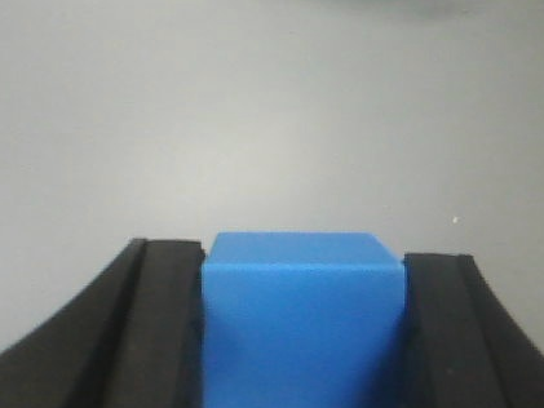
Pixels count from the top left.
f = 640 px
- Tell me the distance between the spot at pixel (x=517, y=207) and the spot at pixel (x=203, y=84). Use meters.
- 0.72 meters or so.
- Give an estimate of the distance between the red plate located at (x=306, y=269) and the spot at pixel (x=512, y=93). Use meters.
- I don't see the red plate anywhere in the frame.
